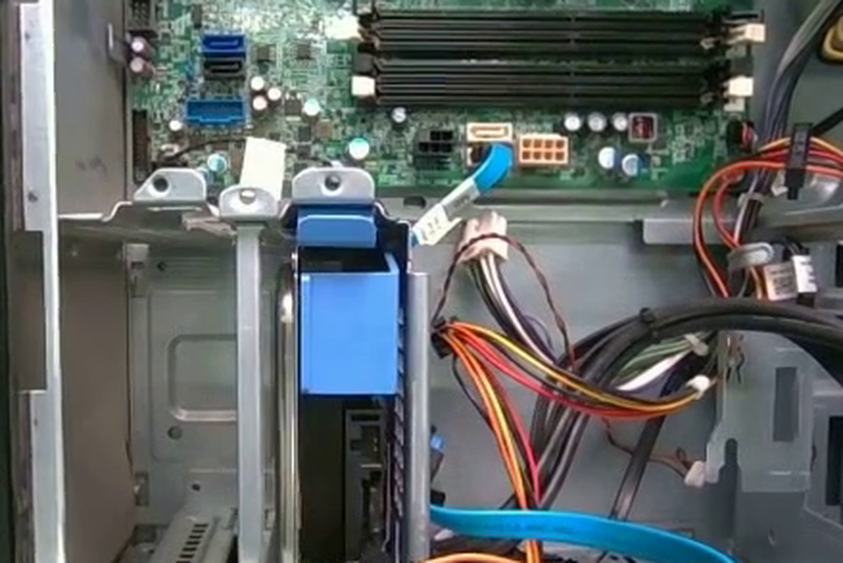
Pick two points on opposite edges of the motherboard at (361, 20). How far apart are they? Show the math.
Real span ≈ 23.8 cm
Edge pixels: (127, 20), (753, 20)
Span in pixels = 753 - 127 = 626 px
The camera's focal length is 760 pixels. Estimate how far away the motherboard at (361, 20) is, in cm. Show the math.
Distance = focal length · real span / span in pixels = 760 · 23.8 / 626 = 28.9 cm
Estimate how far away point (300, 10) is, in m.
0.296
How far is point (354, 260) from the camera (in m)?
0.167
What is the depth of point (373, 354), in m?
0.164
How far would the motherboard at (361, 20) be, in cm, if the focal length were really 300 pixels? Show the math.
Distance = focal length · real span / span in pixels = 300 · 23.8 / 626 = 11.4 cm
